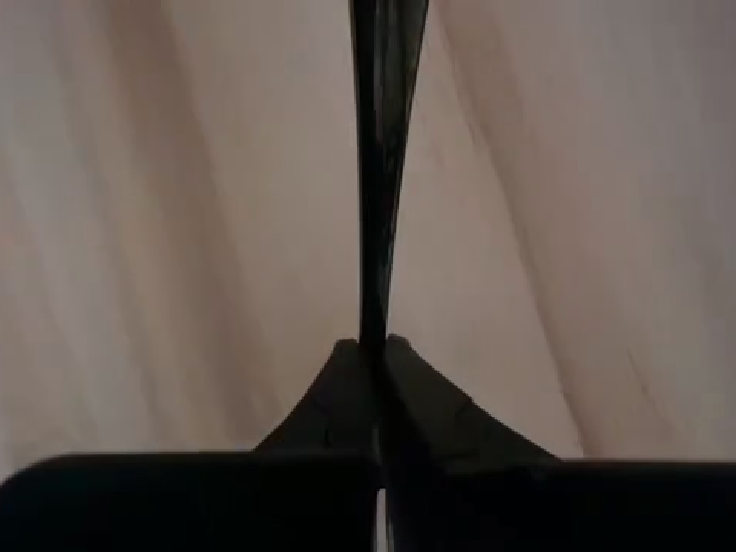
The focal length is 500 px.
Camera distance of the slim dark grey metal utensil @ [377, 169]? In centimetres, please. 8.8 centimeters.
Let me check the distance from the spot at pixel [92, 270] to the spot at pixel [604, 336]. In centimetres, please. 21.6 centimeters.
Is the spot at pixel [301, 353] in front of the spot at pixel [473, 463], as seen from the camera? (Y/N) N.
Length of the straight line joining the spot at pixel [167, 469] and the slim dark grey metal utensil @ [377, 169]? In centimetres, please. 6.5 centimeters.
